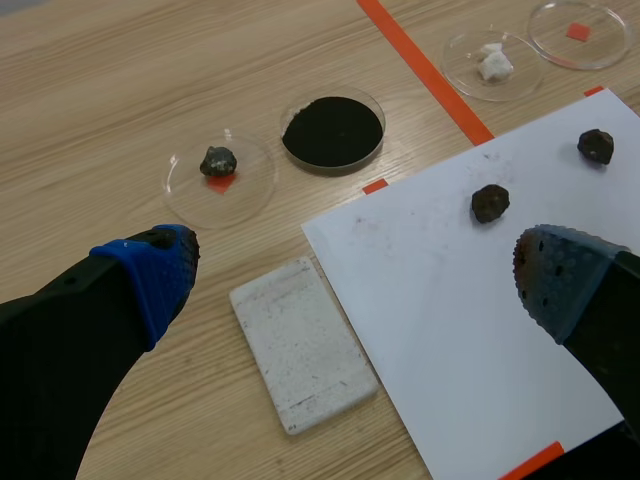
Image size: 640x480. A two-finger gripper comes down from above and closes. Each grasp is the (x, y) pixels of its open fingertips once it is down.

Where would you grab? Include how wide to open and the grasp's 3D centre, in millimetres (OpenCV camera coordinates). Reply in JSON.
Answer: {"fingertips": [[189, 180], [247, 155]], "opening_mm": 52, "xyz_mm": [-86, -66, 324]}

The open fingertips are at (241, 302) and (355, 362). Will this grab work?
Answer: No

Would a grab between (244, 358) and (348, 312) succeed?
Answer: Yes

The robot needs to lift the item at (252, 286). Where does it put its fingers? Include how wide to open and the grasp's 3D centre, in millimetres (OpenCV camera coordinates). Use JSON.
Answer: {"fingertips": [[243, 372], [356, 313]], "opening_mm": 83, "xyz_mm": [-15, 63, 260]}

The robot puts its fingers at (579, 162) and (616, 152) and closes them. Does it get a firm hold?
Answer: Yes

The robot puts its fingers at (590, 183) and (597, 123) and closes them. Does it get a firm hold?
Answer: Yes

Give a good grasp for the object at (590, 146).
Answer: [[566, 160], [620, 142]]

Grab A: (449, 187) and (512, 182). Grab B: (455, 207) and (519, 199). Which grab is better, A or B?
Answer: B

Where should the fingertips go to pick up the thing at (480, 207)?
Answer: [[458, 191], [516, 221]]

